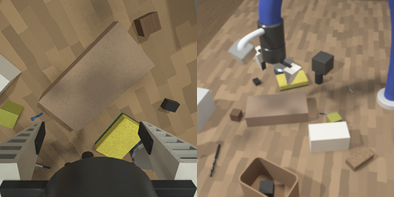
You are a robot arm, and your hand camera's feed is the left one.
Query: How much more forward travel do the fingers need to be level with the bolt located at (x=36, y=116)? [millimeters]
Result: It's 150 mm.
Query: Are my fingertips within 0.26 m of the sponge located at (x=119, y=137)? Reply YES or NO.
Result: YES
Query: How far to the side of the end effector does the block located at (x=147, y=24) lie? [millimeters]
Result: 93 mm right or so.
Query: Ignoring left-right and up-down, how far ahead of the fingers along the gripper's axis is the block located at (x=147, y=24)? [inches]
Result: About 5.2 in.
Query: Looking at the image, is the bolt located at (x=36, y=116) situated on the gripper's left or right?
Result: Confirmed: left.
